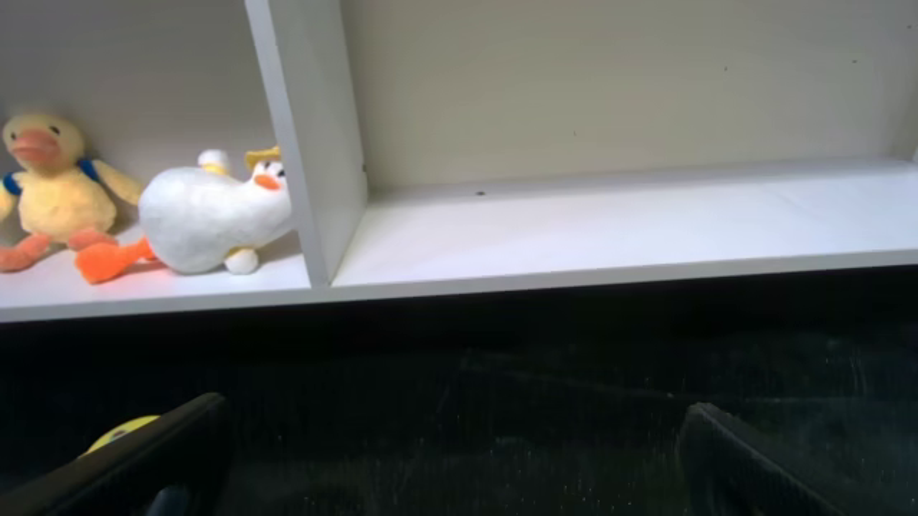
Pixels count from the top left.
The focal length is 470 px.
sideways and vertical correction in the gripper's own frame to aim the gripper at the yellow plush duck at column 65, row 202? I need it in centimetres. left by 32.5 centimetres, down by 6.4 centimetres
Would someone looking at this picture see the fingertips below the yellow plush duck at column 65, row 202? yes
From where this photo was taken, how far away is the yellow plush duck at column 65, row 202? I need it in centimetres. 38.0 centimetres
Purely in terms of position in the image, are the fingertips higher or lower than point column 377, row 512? higher
